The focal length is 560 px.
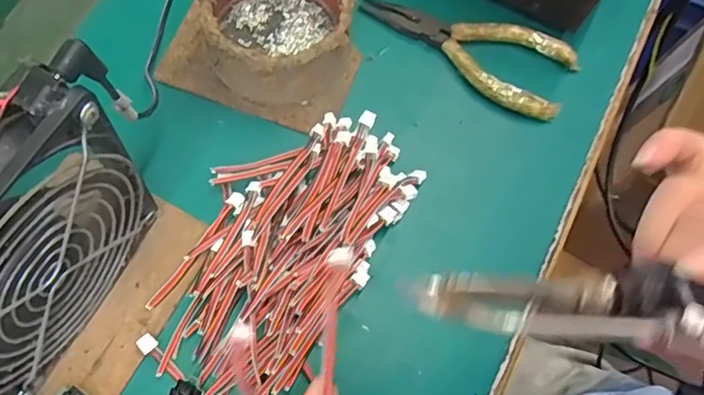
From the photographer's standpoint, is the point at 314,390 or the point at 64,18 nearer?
the point at 314,390

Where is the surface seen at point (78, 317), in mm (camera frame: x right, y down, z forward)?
(-132, 58, 254)

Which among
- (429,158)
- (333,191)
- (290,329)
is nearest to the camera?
(290,329)

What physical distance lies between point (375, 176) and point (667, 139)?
0.426 feet

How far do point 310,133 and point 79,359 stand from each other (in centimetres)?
17.1

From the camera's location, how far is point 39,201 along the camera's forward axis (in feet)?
0.601

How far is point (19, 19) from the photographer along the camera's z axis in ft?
1.081

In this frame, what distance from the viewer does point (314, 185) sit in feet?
0.973

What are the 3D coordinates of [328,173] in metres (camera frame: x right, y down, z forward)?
(-0.014, -0.012, 0.301)

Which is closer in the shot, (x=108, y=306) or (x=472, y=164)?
(x=108, y=306)

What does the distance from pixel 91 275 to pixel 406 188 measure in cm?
16.6

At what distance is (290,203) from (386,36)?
0.441 ft

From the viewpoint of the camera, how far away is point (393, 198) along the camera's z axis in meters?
0.305

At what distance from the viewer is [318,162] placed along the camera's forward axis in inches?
12.06

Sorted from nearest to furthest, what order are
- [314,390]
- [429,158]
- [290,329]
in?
[314,390], [290,329], [429,158]

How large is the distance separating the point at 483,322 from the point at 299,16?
246 mm

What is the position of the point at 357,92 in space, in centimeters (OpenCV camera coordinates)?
(0.2, -6.2, 34.1)

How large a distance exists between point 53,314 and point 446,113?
238 millimetres

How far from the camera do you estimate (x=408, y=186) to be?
0.306m

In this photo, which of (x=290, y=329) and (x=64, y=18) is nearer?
(x=290, y=329)

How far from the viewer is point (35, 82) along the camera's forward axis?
0.578 ft

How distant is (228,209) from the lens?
0.296 m

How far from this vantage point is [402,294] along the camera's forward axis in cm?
29.8
